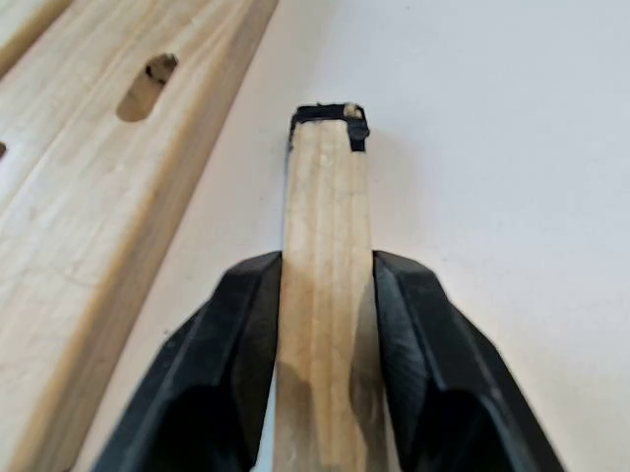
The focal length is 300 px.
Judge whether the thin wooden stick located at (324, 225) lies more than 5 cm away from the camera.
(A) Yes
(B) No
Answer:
A
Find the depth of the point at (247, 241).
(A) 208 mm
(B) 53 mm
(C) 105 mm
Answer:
C
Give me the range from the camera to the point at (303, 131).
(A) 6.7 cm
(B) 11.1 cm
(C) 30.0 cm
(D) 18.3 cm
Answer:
B
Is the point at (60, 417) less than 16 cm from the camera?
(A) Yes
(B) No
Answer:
A
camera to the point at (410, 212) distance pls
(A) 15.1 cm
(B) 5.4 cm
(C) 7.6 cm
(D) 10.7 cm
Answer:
D
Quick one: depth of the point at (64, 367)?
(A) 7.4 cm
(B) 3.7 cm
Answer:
A
